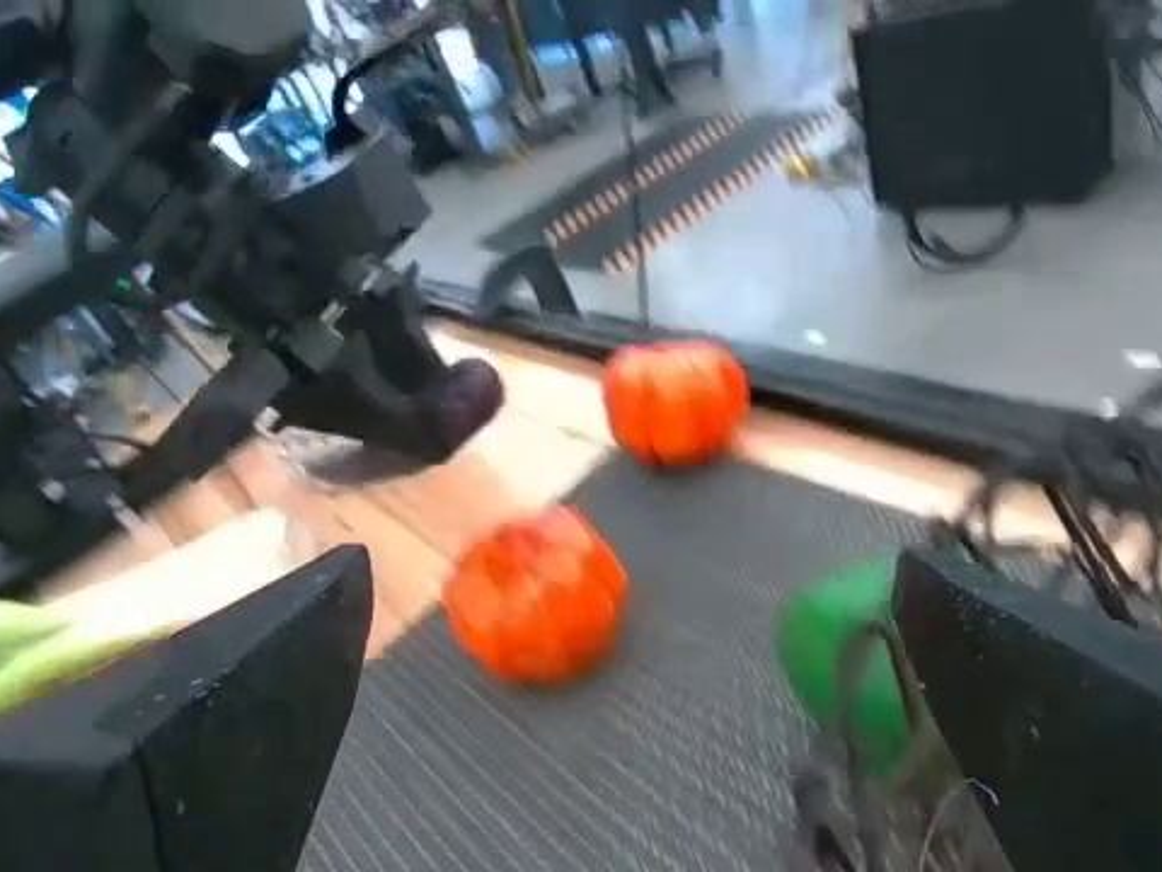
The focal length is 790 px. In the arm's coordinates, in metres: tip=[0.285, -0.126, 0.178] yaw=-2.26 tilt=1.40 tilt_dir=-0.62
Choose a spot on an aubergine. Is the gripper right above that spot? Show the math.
Aubergine: pixel (444, 400)
Going straight down, the gripper lands: below the image
Error right in the image ≈ -0.098 m
Error up in the image ≈ 0.230 m
Image right, in the arm's axes = (cos(yaw), sin(yaw)) = (cos(-2.26), sin(-2.26)) = (-0.636, -0.772)
Image up, in the arm's axes = (-sin(yaw), cos(yaw)) = (0.772, -0.636)
Move = error right * image right + error up * image up = -0.098 * (-0.636, -0.772) + 0.230 * (0.772, -0.636) = (0.240, -0.071) m
New position = tip + move = (0.285, -0.126) + (0.240, -0.071) = (0.525, -0.197) m
Length of the move = sqrt(0.240^2 + (-0.071)^2) = 0.250 m
Lined up (within 0.02 m)? 0.250 >= 0.02, so no
